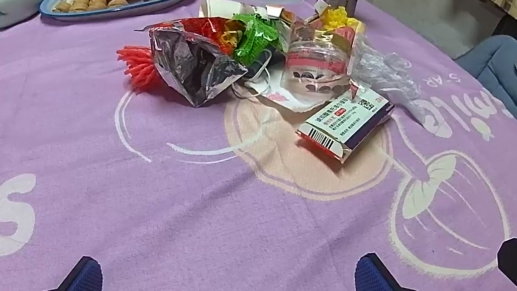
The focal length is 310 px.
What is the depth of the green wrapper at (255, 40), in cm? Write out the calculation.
Real size ≈ 3.5 cm
Edge pixels: (240, 40), (278, 40)
Apparent size = 278 − 240 = 38 px
Distance from the camera = focal length × real size ÷ apparent size = 310 × 3.5 ÷ 38 = 28.6 cm
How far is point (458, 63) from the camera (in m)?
0.76
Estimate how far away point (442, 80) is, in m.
0.35
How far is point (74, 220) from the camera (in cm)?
18.1
